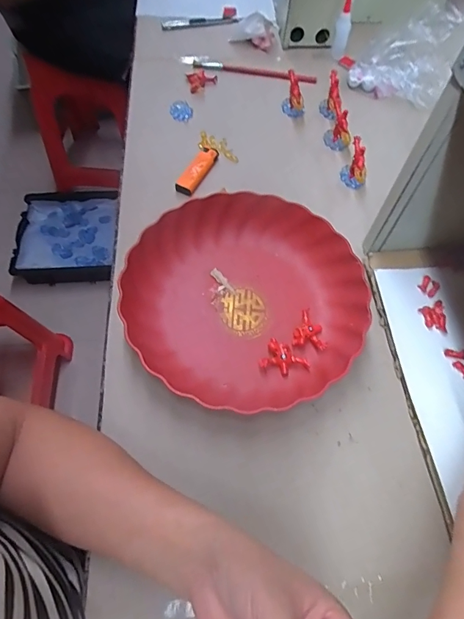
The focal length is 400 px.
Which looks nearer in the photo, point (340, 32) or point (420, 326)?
point (420, 326)

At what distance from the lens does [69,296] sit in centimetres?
137.3

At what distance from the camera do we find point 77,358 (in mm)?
1301

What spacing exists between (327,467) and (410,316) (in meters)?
0.18

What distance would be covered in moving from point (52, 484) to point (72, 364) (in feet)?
3.52

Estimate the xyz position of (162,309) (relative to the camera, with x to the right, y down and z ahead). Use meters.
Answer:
(-0.075, 0.000, 0.428)

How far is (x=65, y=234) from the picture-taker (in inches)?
56.64

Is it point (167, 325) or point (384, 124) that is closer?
point (167, 325)

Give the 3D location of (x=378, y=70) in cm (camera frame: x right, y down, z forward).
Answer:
(22.4, -36.6, 61.4)

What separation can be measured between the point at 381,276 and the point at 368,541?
26.5 centimetres

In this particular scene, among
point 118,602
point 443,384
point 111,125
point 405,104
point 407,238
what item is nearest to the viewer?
point 118,602

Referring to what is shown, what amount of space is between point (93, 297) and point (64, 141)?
85.7 cm

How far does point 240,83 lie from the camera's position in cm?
64.9

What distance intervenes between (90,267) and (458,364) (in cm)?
117.1

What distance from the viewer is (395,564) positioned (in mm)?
347

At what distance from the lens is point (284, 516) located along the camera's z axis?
1.175 feet

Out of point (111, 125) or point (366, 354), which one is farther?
point (111, 125)

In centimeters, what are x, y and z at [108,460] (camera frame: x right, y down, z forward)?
(-9.7, 11.9, 31.7)

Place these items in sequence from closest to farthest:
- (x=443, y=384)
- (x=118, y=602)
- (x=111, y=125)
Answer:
(x=118, y=602), (x=443, y=384), (x=111, y=125)

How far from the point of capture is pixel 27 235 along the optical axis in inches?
55.94

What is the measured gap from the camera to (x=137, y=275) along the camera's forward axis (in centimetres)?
42.1

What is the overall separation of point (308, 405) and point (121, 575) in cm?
21.9

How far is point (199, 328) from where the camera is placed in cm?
43.1
